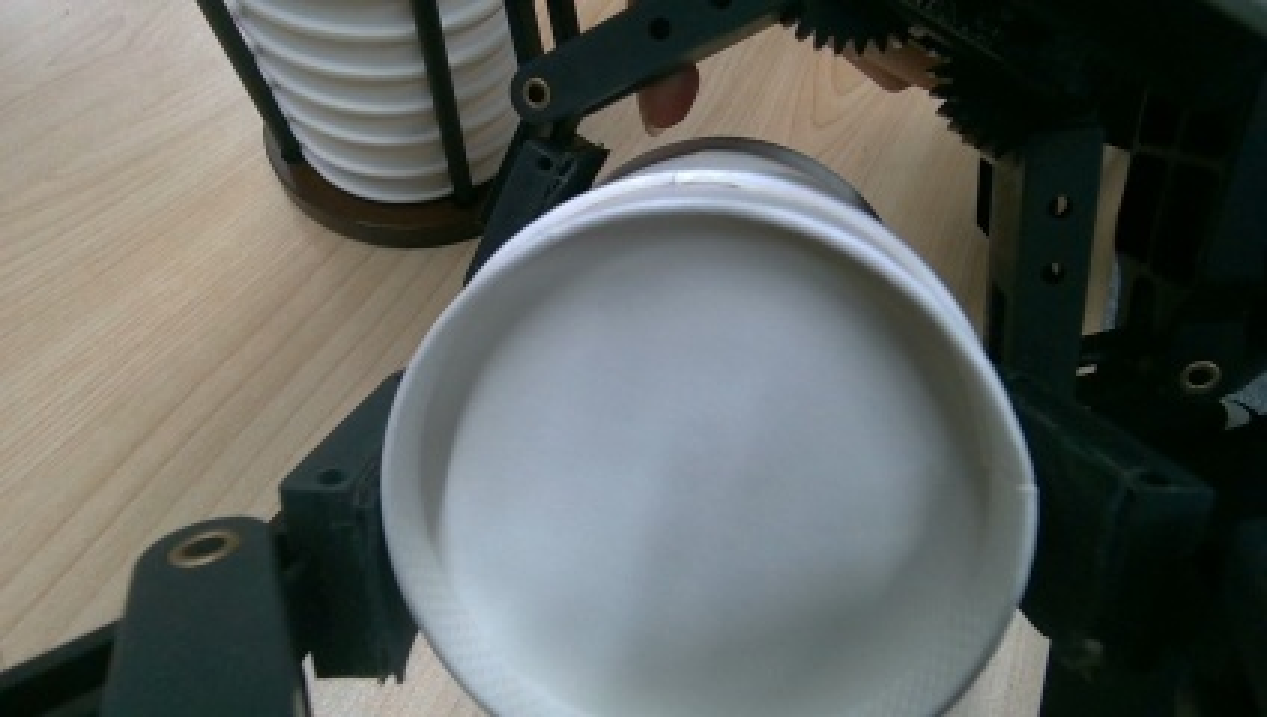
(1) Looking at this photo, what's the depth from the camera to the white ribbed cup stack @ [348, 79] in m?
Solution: 0.184
